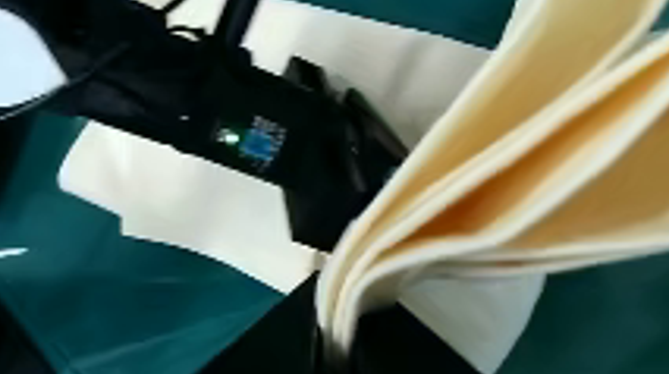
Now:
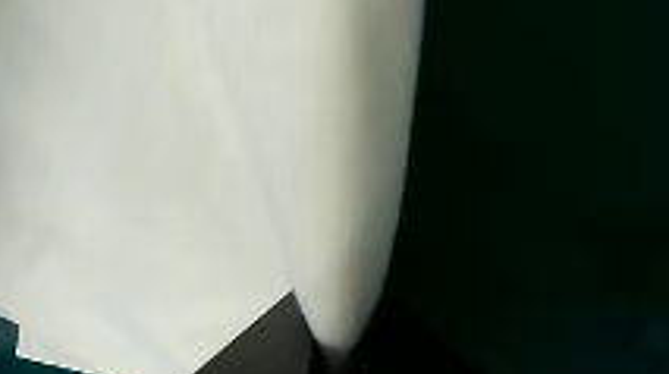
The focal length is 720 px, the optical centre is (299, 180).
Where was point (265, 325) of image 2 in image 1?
on the gripper
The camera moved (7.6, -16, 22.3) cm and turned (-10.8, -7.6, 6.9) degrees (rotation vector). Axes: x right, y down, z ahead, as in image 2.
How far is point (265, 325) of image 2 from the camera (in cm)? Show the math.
In image 1: it moves with the camera, so can't triangulate
Depth ~ 13.4 cm
